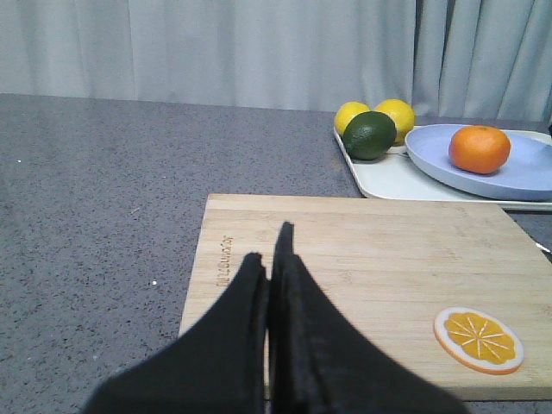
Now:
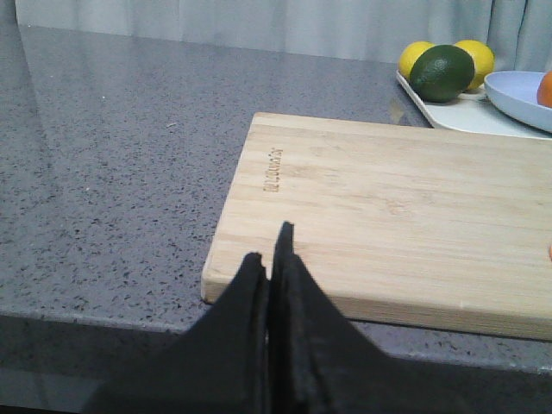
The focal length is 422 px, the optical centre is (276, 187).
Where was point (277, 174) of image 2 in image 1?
[228, 266]
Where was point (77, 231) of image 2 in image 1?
[65, 340]
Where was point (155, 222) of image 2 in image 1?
[128, 322]
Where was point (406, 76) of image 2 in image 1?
[341, 135]
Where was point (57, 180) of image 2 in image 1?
[41, 287]
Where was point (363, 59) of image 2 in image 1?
[307, 110]
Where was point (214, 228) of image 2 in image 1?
[178, 323]
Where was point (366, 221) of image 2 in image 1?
hidden
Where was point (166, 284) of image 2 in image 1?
hidden
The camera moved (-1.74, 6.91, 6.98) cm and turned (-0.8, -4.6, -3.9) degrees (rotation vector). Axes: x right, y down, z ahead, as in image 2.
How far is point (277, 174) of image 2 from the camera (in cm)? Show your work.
Same point in image 1: (228, 266)
Lens distortion: small
With the camera's turn undone = (228, 266) rotated by (0.8, 4.6, 3.9) degrees = (257, 257)
Parallax in y = 257 - 174 = 83 px
Pixels from centre = 257 - 187 = 70 px
Depth = (focal length · move down - pixels from centre · move ahead) / parallax = (422 · 6.91 - 70 · 6.98) / 83 = (2916.02 - 488.6) / 83 = 2427.42 / 83 = 29.2 cm
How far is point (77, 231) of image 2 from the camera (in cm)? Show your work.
Same point in image 1: (65, 340)
Lens distortion: small
With the camera's turn undone = (65, 340) rotated by (0.8, 4.6, 3.9) degrees = (97, 315)
Parallax in y = 315 - 231 = 84 px
Pixels from centre = 315 - 187 = 128 px
Depth = (focal length · move down - pixels from centre · move ahead) / parallax = (422 · 6.91 - 128 · 6.98) / 84 = (2916.02 - 893.44) / 84 = 2022.58 / 84 = 24.1 cm
